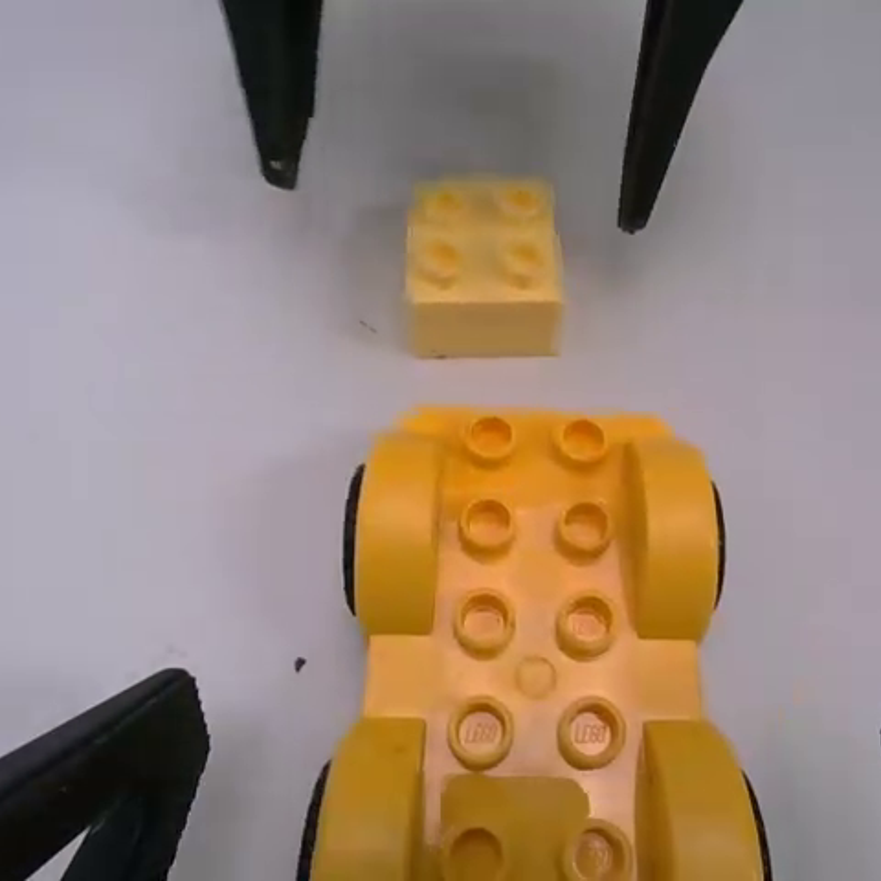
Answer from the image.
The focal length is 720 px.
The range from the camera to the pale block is 15 centimeters.
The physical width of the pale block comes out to 3 centimeters.
